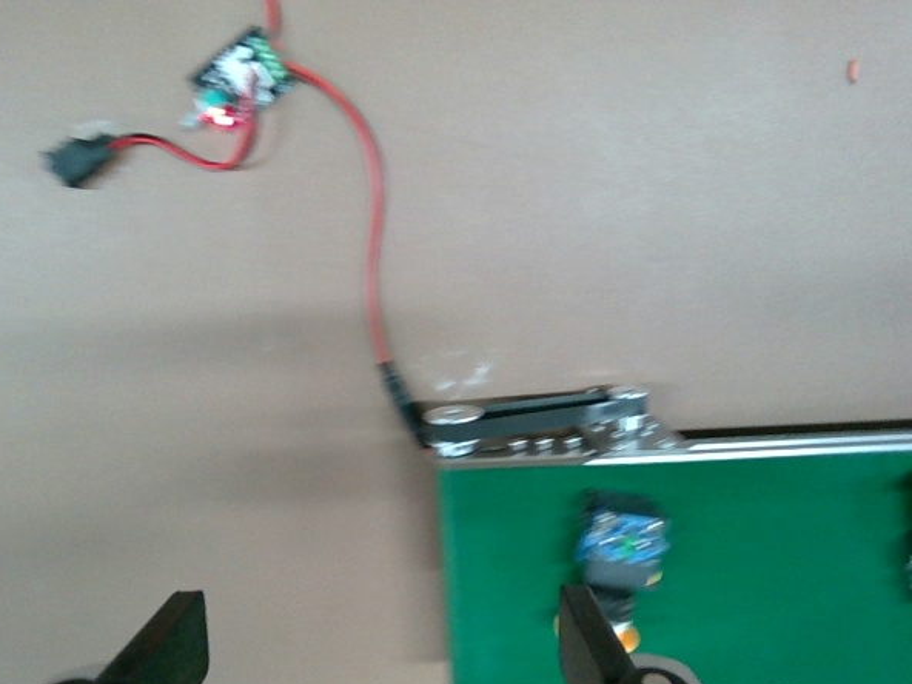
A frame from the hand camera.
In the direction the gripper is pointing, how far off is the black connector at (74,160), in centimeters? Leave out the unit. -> 19
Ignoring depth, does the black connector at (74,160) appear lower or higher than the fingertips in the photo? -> higher
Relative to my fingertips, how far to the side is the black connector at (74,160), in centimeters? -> 19 to the left
